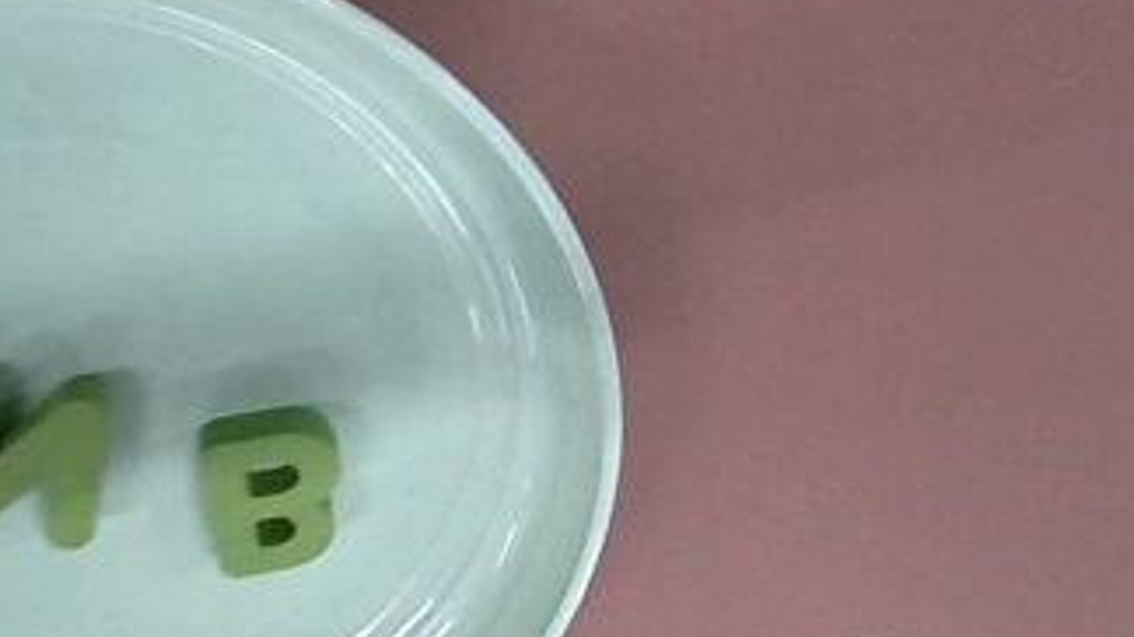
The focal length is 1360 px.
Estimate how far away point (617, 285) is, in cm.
25.5
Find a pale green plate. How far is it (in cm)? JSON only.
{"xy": [47, 141], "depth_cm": 21.7}
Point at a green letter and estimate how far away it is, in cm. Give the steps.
Location: (264, 463)
Endpoints: (205, 502), (336, 480)
Size in the image = sqrt((336 - 205)^2 + (502 - 480)^2) = 133 px
Real size ≈ 2.4 cm
Distance from the camera = focal length * real size / size in the image = 1360 * 2.4 / 133 = 24.5 cm
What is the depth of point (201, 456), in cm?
24.0
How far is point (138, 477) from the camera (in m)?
0.247
